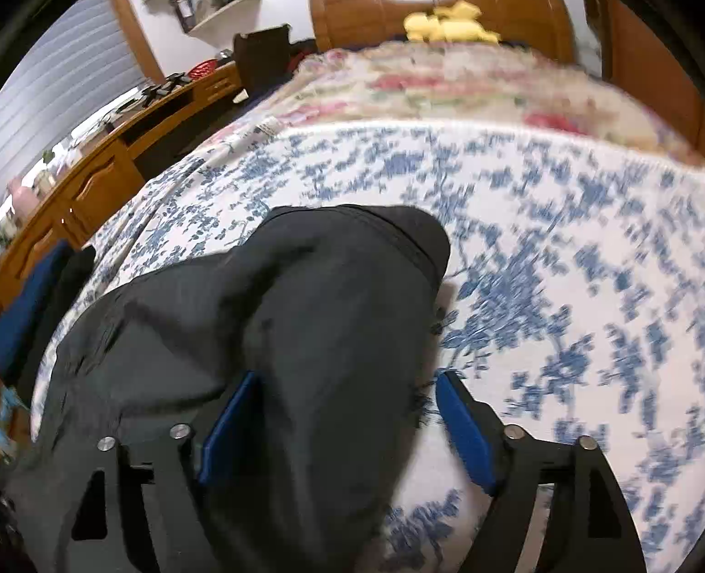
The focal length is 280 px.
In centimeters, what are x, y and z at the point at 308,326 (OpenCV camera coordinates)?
(-1.7, 1.5, 10.7)

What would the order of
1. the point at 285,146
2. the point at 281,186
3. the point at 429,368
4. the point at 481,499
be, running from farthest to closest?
1. the point at 285,146
2. the point at 281,186
3. the point at 429,368
4. the point at 481,499

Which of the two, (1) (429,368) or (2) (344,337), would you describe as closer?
(2) (344,337)

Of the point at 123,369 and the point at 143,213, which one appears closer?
the point at 123,369

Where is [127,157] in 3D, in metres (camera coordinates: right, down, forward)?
(-0.903, -0.545, 0.802)

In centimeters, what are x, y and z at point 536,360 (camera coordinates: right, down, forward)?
(10.1, 3.9, 13.0)

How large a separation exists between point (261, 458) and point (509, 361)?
0.131m

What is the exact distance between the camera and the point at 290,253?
119mm

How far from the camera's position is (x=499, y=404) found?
0.123m

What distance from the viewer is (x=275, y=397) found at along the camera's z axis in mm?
100

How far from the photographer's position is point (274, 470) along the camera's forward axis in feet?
0.294

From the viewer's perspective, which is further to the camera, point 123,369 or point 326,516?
point 123,369

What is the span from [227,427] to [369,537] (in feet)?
0.294

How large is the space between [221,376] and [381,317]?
7.0 cm

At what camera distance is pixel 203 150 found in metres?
0.598

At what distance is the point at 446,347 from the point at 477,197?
0.479 ft

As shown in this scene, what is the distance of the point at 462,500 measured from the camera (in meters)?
0.097

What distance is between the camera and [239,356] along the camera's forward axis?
110mm

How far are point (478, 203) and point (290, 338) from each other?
19.6 centimetres

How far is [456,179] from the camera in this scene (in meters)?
0.250

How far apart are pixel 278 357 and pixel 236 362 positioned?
0.021 metres

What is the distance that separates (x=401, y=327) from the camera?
0.115 metres

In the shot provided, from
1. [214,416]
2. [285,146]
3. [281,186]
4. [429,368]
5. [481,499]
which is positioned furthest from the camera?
[285,146]
